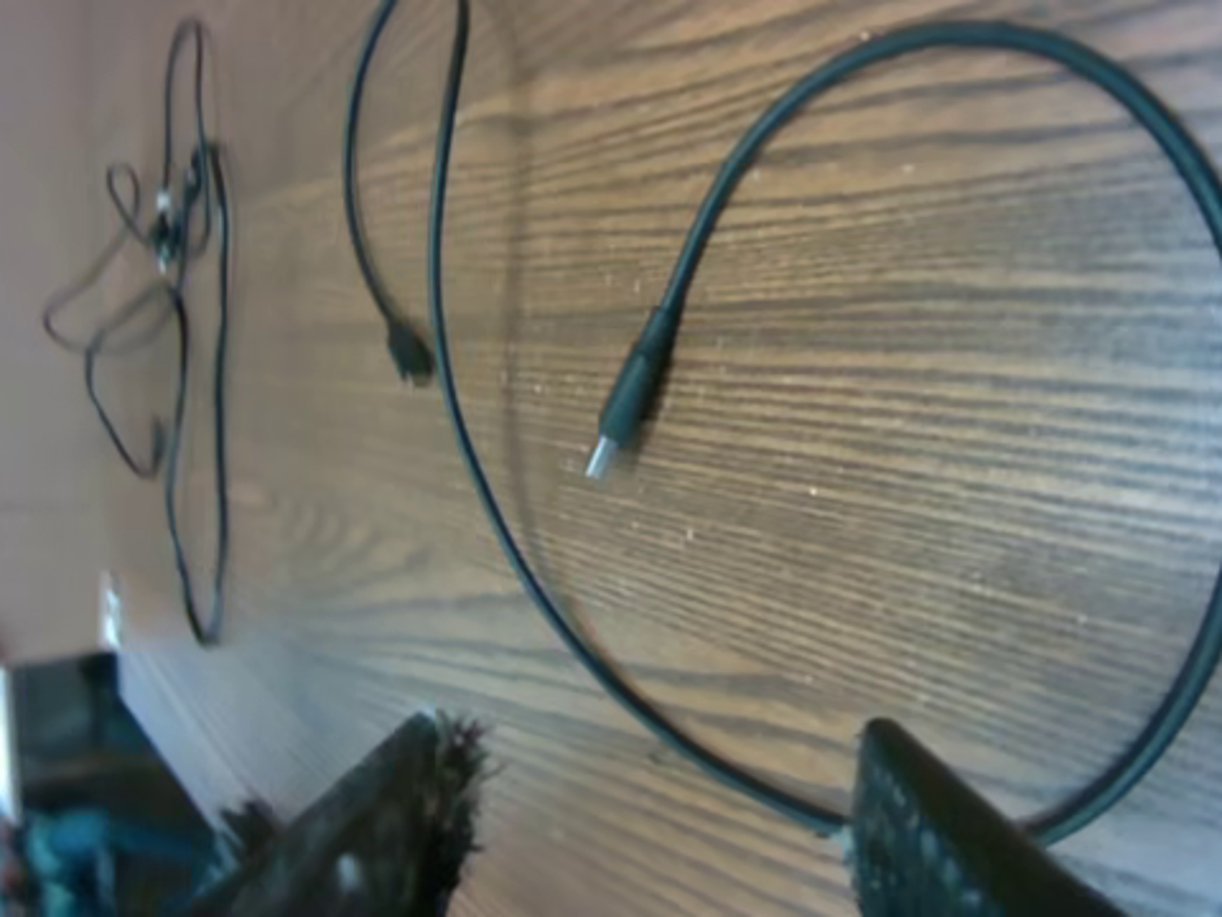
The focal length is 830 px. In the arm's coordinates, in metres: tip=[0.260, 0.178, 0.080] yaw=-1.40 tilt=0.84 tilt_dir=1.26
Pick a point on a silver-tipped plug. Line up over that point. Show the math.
Silver-tipped plug: at (604, 454)
Where the gripper would land: (1006, 611)
Gap right in the image ≈ -0.108 m
Gap up in the image ≈ 0.025 m
Image right, in the arm's axes = (cos(yaw), sin(yaw)) = (cos(-1.40), sin(-1.40)) = (0.170, -0.985)
Image up, in the arm's axes = (-sin(yaw), cos(yaw)) = (0.985, 0.170)
Move = gap right × image right + gap up × image up = -0.108 × (0.170, -0.985) + 0.025 × (0.985, 0.170) = (0.006, 0.111) m
Goal = tip + move = (0.260, 0.178) + (0.006, 0.111) = (0.266, 0.289) m
Distance to move = √(0.006² + 0.111²) = 0.111 m
Lined up to begin with (within 0.02 m)? 0.111 ≥ 0.02, so no
